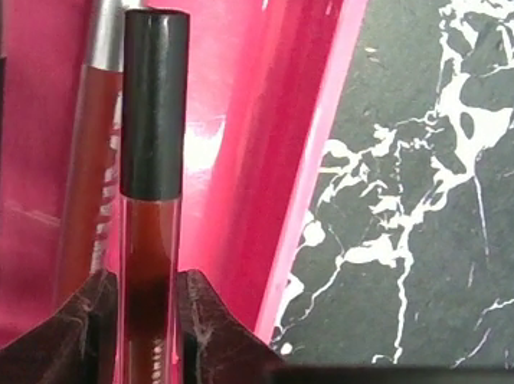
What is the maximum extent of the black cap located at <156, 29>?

3.7 cm

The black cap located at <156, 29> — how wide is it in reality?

1.2 cm

